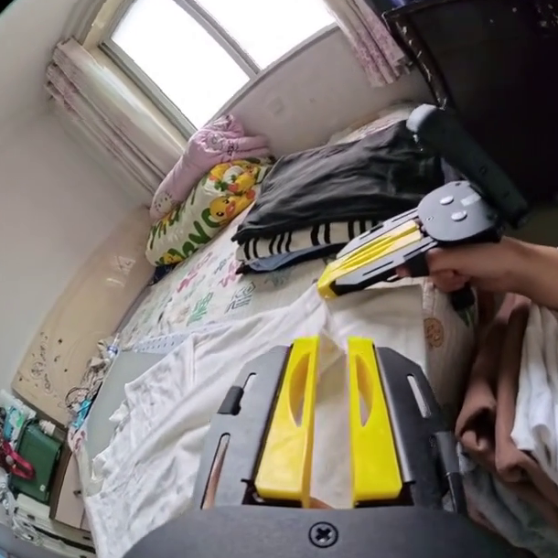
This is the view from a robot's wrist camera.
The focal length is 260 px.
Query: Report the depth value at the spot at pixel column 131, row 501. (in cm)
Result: 36.4
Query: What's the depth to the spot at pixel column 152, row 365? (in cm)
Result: 80.1
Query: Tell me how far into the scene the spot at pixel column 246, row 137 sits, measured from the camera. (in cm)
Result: 190.9
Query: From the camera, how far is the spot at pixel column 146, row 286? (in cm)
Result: 285.1
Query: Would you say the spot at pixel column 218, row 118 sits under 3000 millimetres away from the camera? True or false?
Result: true
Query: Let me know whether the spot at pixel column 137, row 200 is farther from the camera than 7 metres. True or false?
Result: false
